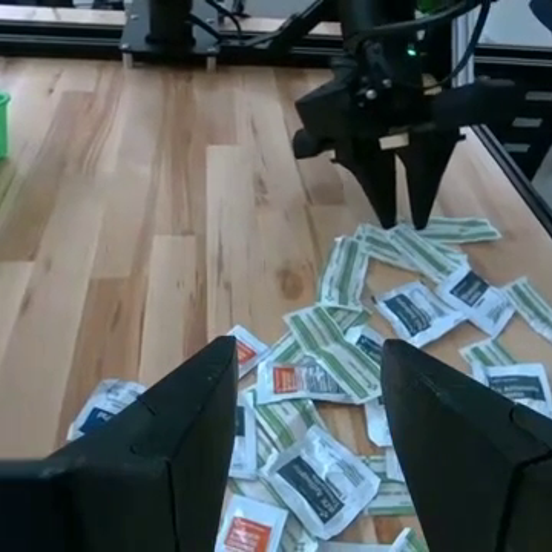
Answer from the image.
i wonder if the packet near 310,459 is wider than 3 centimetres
yes

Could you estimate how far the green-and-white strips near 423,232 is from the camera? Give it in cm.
44.2 centimetres

